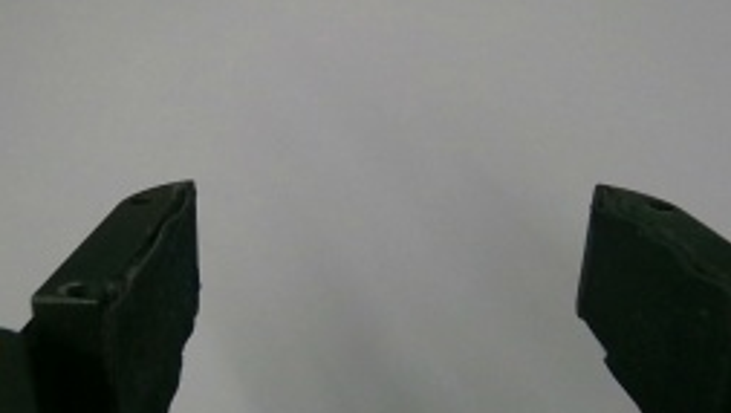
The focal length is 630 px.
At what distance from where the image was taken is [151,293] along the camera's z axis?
7.9cm

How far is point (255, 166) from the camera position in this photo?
21.6cm

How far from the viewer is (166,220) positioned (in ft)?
0.287

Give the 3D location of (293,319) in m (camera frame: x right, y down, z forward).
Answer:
(-0.022, 0.033, 0.186)

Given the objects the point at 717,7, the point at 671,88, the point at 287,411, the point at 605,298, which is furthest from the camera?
the point at 717,7

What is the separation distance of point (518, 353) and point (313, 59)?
0.439ft

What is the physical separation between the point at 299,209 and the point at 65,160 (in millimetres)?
89

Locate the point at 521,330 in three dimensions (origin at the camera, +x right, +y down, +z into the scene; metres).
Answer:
(0.044, 0.035, 0.183)

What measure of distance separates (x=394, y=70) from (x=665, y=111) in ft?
0.319

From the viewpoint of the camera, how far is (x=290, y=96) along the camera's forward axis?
0.764 feet

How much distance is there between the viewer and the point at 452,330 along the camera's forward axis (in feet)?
0.602

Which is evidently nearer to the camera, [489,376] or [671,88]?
[489,376]

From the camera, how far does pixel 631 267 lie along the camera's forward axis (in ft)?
0.294

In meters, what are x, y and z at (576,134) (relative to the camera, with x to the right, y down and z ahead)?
(0.073, -0.025, 0.221)

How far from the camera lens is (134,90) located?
237 mm

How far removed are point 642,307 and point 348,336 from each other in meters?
0.107

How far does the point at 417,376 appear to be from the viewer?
0.177 metres

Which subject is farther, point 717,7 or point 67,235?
point 717,7

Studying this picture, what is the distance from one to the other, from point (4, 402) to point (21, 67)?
22.7cm

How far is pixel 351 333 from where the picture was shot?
0.183 metres

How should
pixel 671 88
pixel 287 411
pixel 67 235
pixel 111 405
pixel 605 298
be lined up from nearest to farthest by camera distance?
1. pixel 111 405
2. pixel 605 298
3. pixel 287 411
4. pixel 67 235
5. pixel 671 88

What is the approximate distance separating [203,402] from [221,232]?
2.14 inches

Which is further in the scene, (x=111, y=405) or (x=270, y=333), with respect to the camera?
(x=270, y=333)
